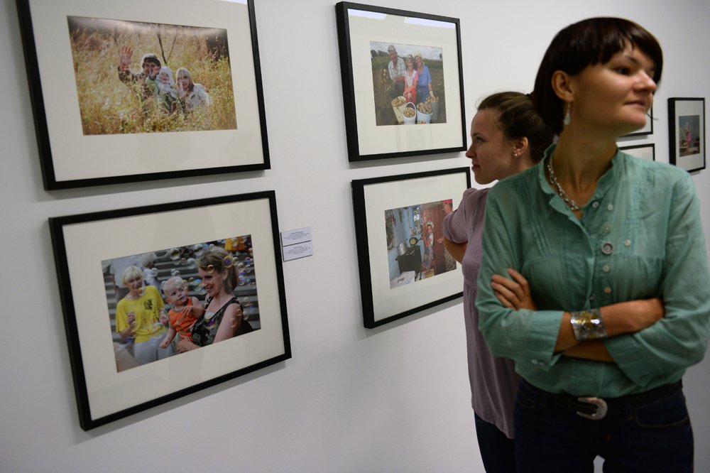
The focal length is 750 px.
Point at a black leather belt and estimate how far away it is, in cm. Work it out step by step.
Position in the image: (604, 404)
Edges: (526, 387), (681, 387)
Size in pixels = 681 - 526 = 155 px
Physical size ≈ 31.4 cm
Depth = focal length · physical size / size in pixels = 750 · 31.4 / 155 = 151.9 cm
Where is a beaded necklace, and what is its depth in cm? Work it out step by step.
Position in the image: (560, 189)
Edges: (547, 158), (575, 211)
Size in pixels = √((575 - 547)² + (211 - 158)²) = 60 px
Physical size ≈ 12.4 cm
Depth = focal length · physical size / size in pixels = 750 · 12.4 / 60 = 155.0 cm
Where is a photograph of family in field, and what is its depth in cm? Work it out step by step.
Position in the image: (151, 77)
Edges: (74, 64), (232, 90)
Size in pixels = √((232 - 74)² + (90 - 64)²) = 160 px
Physical size ≈ 38.2 cm
Depth = focal length · physical size / size in pixels = 750 · 38.2 / 160 = 179.1 cm
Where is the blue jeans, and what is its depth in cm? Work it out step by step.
Position in the image: (603, 436)
Edges: (515, 432), (691, 436)
Size in pixels = √((691 - 515)² + (436 - 432)²) = 176 px
Physical size ≈ 36.3 cm
Depth = focal length · physical size / size in pixels = 750 · 36.3 / 176 = 154.7 cm
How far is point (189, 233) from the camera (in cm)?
187.6
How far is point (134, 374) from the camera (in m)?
1.804
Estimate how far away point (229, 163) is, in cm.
194.1
